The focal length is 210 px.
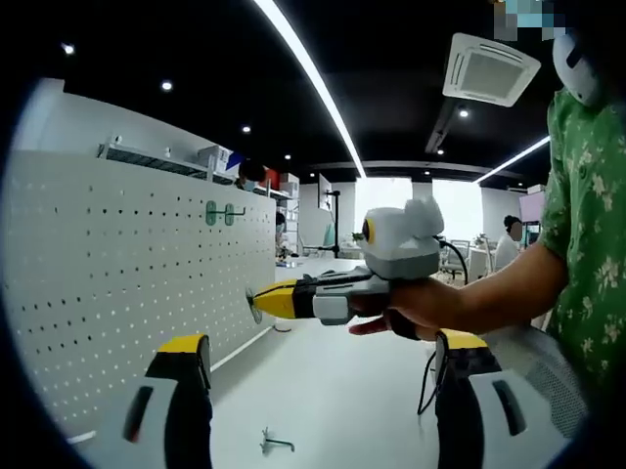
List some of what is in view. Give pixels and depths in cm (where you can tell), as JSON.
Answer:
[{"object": "spare hook", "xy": [275, 442]}, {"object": "white tabletop", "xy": [342, 391], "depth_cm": 30.0}]

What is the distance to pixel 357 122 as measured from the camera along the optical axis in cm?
325.2

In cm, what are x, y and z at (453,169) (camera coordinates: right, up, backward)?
(374.4, 197.7, -466.3)

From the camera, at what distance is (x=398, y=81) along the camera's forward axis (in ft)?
6.40

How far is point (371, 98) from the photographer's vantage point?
2449 millimetres

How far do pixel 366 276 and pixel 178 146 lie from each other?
10.725ft

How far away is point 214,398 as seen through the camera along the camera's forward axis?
9.51 inches

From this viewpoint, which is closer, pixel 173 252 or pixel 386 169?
pixel 173 252

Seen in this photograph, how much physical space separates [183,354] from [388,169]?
5.94 metres

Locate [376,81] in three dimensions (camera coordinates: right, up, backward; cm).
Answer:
(73.9, 207.3, -204.2)

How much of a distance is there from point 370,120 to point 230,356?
12.477 ft

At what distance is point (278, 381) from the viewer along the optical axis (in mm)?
323

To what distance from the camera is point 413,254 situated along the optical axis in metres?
0.17

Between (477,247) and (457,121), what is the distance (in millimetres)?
2474

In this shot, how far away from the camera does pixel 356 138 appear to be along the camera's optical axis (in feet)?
12.69

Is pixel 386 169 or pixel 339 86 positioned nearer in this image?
pixel 339 86

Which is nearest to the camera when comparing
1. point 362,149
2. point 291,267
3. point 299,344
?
point 299,344

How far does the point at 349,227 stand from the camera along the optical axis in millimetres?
5672
